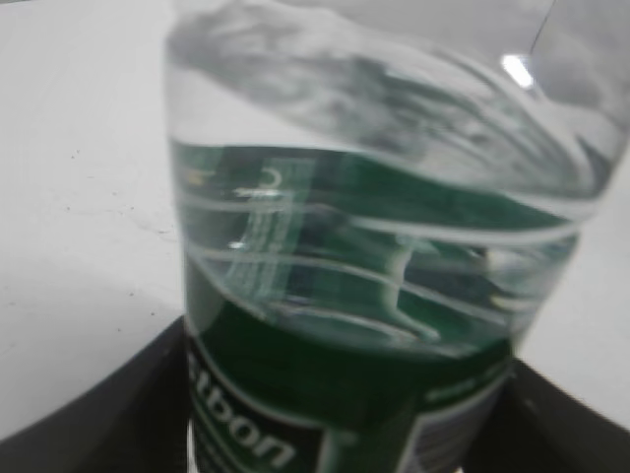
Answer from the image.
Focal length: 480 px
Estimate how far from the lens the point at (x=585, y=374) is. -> 17.8 cm
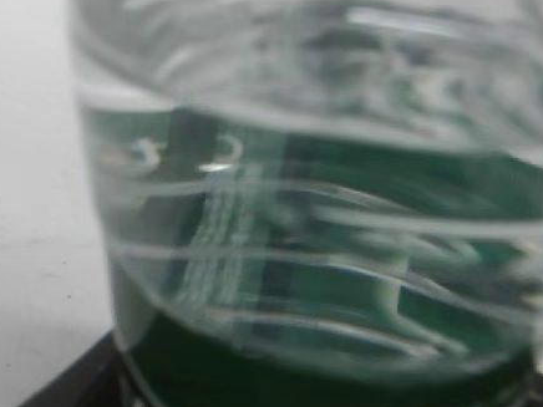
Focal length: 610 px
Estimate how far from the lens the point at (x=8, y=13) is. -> 34.2 cm
